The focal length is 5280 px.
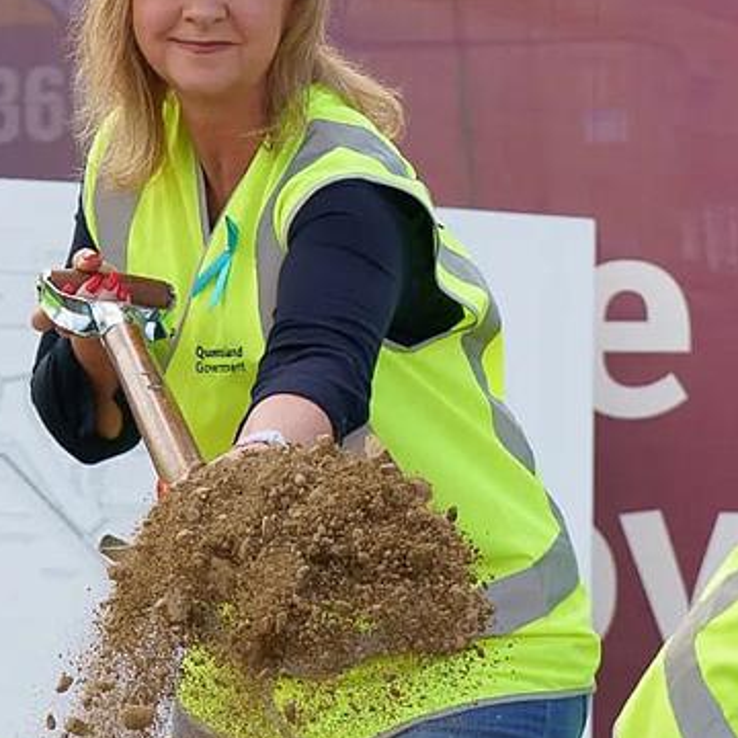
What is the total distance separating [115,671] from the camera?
19.8ft

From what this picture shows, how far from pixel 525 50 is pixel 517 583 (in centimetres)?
377

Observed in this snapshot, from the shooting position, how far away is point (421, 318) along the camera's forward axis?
238 inches

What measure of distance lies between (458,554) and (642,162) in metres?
4.25

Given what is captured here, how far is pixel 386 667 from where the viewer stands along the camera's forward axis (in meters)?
5.80

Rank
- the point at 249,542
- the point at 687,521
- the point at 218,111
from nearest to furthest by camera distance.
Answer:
the point at 249,542 < the point at 218,111 < the point at 687,521

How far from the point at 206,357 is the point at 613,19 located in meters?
3.68

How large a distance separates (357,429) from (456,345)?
0.95 feet

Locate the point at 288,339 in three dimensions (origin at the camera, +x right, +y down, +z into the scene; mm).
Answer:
(-85, -31, 5559)

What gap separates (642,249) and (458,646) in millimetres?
4102

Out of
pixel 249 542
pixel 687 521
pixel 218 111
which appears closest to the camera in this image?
pixel 249 542

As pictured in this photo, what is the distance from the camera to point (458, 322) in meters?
6.11

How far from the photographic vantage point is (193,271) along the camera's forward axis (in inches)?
246

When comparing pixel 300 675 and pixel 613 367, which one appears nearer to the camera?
pixel 300 675

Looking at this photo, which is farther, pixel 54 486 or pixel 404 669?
pixel 54 486

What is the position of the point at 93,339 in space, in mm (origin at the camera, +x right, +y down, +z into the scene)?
(-322, -35, 6161)

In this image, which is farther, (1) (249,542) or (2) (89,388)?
(2) (89,388)

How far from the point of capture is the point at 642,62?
31.8 ft

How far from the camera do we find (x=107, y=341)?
6.00m

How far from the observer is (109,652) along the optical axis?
19.5ft

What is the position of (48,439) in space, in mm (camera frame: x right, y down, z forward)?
(-579, 128, 9523)

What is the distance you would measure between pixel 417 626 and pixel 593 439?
412 cm

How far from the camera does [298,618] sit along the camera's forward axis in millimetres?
5340
